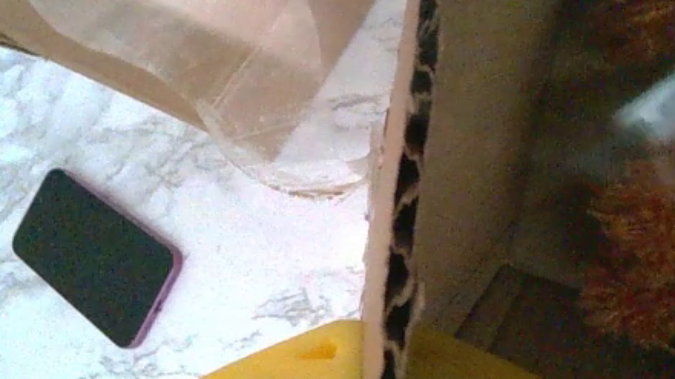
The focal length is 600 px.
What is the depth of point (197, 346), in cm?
36.4
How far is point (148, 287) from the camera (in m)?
0.380
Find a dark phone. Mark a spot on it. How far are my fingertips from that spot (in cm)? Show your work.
Where the fingertips would meet: at (373, 355), depth ≈ 9.5 cm
Dark phone: at (112, 270), depth ≈ 39.5 cm
Ahead = object depth - fingertip depth = 39.5 - 9.5 = 30.0 cm
Right of the fingertips ≈ -16.9 cm
Down from the fingertips ≈ 3.8 cm
Straight-line distance = √(ahead² + right² + down²) = √(30.0² + (-16.9)² + 3.8²) = 34.6 cm
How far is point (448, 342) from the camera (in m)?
0.084
